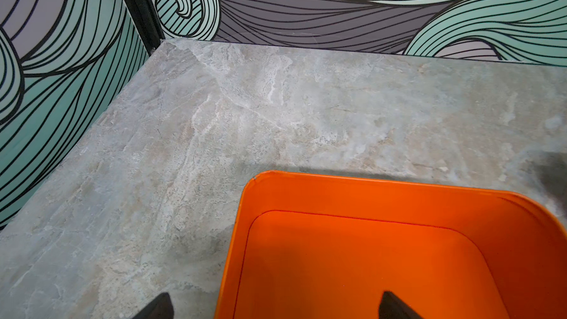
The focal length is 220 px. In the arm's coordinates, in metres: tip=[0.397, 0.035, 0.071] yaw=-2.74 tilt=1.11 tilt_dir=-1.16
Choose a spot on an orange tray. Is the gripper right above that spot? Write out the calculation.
Orange tray: pixel (371, 196)
Spot straight below the gripper: (275, 317)
Error right in the image ≈ 0.069 m
Error up in the image ≈ 0.063 m
Image right, in the arm's axes = (cos(yaw), sin(yaw)) = (cos(-2.74), sin(-2.74)) = (-0.920, -0.391)
Image up, in the arm's axes = (-sin(yaw), cos(yaw)) = (0.391, -0.920)
Move = error right · image right + error up · image up = 0.069 · (-0.920, -0.391) + 0.063 · (0.391, -0.920) = (-0.039, -0.085) m
New position = tip + move = (0.397, 0.035) + (-0.039, -0.085) = (0.358, -0.050) m
Length of the move = √((-0.039)² + (-0.085)²) = 0.094 m
Lined up (within 0.02 m)? 0.094 ≥ 0.02, so no
